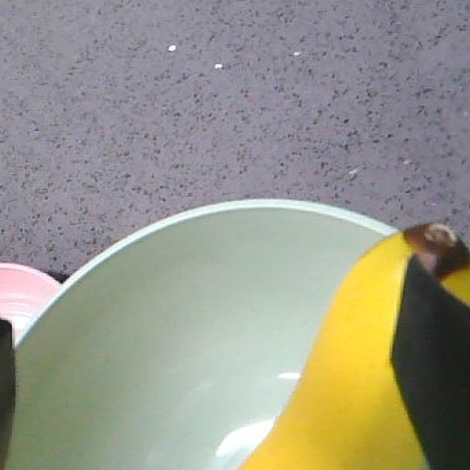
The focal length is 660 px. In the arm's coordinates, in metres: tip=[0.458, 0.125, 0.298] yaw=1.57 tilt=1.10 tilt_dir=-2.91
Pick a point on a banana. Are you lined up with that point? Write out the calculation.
Banana: at (343, 437)
Going straight down, the gripper lands at: (344, 462)
Offset right in the image ≈ 0.001 m
Offset up in the image ≈ 0.006 m
Image right, in the arm's axes = (cos(yaw), sin(yaw)) = (cos(1.57), sin(1.57)) = (0.001, 1.000)
Image up, in the arm's axes = (-sin(yaw), cos(yaw)) = (-1.000, 0.001)
Move = offset right × image right + offset up × image up = 0.001 × (0.001, 1.000) + 0.006 × (-1.000, 0.001) = (-0.006, 0.001) m
Goal = tip + move = (0.458, 0.125) + (-0.006, 0.001) = (0.452, 0.126) m
Length of the move = √((-0.006)² + 0.001²) = 0.006 m
Lined up (within 0.02 m)? 0.006 < 0.02, so yes
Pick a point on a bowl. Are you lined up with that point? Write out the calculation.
Bowl: at (158, 367)
Going straight down, the gripper lands at: (344, 462)
Offset right in the image ≈ -0.085 m
Offset up in the image ≈ 0.059 m
Image right, in the arm's axes = (cos(yaw), sin(yaw)) = (cos(1.57), sin(1.57)) = (0.001, 1.000)
Image up, in the arm's axes = (-sin(yaw), cos(yaw)) = (-1.000, 0.001)
Move = offset right × image right + offset up × image up = -0.085 × (0.001, 1.000) + 0.059 × (-1.000, 0.001) = (-0.059, -0.085) m
Goal = tip + move = (0.458, 0.125) + (-0.059, -0.085) = (0.399, 0.040) m
Length of the move = √((-0.059)² + (-0.085)²) = 0.103 m
Lined up (within 0.02 m)? 0.103 ≥ 0.02, so no
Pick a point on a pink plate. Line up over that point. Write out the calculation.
Pink plate: at (19, 289)
Going straight down, the gripper lands at: (344, 462)
Offset right in the image ≈ -0.179 m
Offset up in the image ≈ 0.125 m
Image right, in the arm's axes = (cos(yaw), sin(yaw)) = (cos(1.57), sin(1.57)) = (0.001, 1.000)
Image up, in the arm's axes = (-sin(yaw), cos(yaw)) = (-1.000, 0.001)
Move = offset right × image right + offset up × image up = -0.179 × (0.001, 1.000) + 0.125 × (-1.000, 0.001) = (-0.125, -0.179) m
Goal = tip + move = (0.458, 0.125) + (-0.125, -0.179) = (0.333, -0.054) m
Length of the move = √((-0.125)² + (-0.179)²) = 0.218 m
Lined up before the move (within 0.02 m)? 0.218 ≥ 0.02, so no
